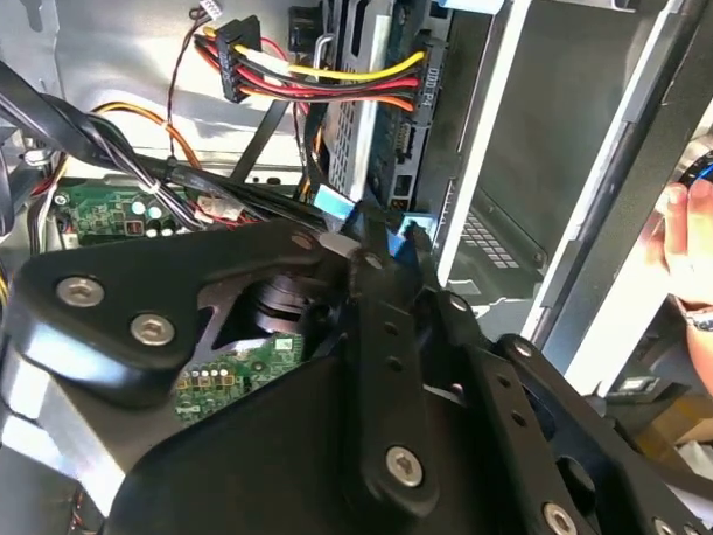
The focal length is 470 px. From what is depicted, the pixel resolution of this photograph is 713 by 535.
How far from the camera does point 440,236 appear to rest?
0.580ft

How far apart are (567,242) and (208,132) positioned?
0.711 ft

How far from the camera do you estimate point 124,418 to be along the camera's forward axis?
0.065m

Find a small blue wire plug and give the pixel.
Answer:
(400, 233)

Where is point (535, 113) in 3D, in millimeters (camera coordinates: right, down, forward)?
(86, -74, 222)

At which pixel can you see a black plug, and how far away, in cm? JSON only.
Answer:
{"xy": [428, 84], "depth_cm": 13.3}

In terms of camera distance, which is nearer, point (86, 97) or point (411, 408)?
point (411, 408)

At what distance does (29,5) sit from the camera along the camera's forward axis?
0.606ft

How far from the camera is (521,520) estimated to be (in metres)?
0.064

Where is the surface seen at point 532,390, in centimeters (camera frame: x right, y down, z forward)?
(4.0, 2.8, 10.5)

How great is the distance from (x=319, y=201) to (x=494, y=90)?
6.7cm

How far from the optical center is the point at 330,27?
208 millimetres

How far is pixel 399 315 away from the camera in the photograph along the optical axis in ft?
0.318

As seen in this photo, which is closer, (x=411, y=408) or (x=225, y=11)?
(x=411, y=408)

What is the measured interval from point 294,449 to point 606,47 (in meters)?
0.176

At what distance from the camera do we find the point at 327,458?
68 mm

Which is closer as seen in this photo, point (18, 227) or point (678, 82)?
point (678, 82)

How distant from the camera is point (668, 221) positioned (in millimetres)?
373

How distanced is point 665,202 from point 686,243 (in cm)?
3.6
